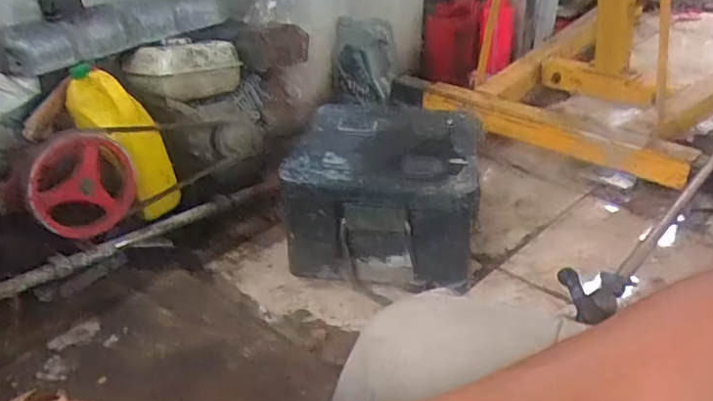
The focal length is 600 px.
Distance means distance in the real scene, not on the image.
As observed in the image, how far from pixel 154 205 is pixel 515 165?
94.7cm

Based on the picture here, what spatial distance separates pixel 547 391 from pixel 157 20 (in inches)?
44.53

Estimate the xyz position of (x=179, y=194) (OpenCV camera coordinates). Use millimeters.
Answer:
(-352, -13, 1194)

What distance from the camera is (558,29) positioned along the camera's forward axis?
2.244 metres

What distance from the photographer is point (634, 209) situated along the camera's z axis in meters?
1.473

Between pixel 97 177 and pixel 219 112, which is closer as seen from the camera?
pixel 97 177

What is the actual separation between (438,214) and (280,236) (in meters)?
0.405

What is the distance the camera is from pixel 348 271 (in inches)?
47.59

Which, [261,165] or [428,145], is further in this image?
[261,165]

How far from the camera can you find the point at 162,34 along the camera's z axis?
3.930ft

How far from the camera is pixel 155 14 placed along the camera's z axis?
1.169m

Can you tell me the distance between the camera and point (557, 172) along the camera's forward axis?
4.987ft

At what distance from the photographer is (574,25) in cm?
219.4

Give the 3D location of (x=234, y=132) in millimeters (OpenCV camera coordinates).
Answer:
(-262, -146, 1287)

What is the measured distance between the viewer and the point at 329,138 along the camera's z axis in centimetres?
123.2

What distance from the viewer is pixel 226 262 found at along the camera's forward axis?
1.247 metres

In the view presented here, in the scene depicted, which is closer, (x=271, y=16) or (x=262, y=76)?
(x=262, y=76)

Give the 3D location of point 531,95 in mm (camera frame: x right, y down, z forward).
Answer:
(540, -324, 1848)

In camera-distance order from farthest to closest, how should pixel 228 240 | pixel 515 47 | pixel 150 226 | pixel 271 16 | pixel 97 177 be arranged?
pixel 515 47 > pixel 271 16 > pixel 228 240 > pixel 150 226 > pixel 97 177

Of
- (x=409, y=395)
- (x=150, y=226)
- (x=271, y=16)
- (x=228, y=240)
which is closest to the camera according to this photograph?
(x=409, y=395)

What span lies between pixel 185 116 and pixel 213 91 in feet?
0.301

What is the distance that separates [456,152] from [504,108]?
15.20 inches

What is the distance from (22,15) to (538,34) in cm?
169.9
